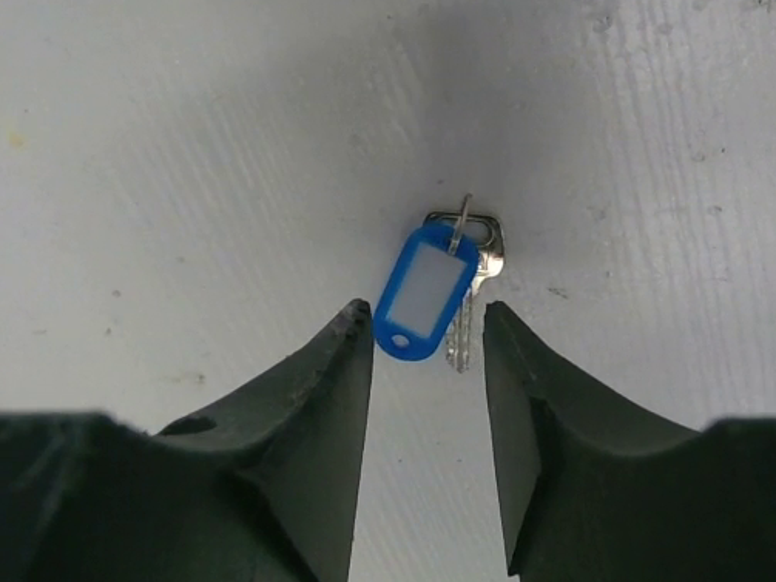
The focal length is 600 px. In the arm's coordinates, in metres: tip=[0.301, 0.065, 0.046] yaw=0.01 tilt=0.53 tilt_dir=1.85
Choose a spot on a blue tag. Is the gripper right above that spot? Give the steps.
Blue tag: pixel (429, 281)
Going straight down, the gripper lands at: (444, 268)
Error right in the image ≈ -0.005 m
Error up in the image ≈ -0.005 m
Image right, in the arm's axes = (cos(yaw), sin(yaw)) = (cos(0.01), sin(0.01)) = (1.000, 0.010)
Image up, in the arm's axes = (-sin(yaw), cos(yaw)) = (-0.010, 1.000)
Move = error right × image right + error up × image up = -0.005 × (1.000, 0.010) + (-0.005) × (-0.010, 1.000) = (-0.005, -0.005) m
Target = tip + move = (0.301, 0.065) + (-0.005, -0.005) = (0.296, 0.060) m
Distance to move = √((-0.005)² + (-0.005)²) = 0.007 m
Lined up (within 0.02 m)? 0.007 < 0.02, so yes
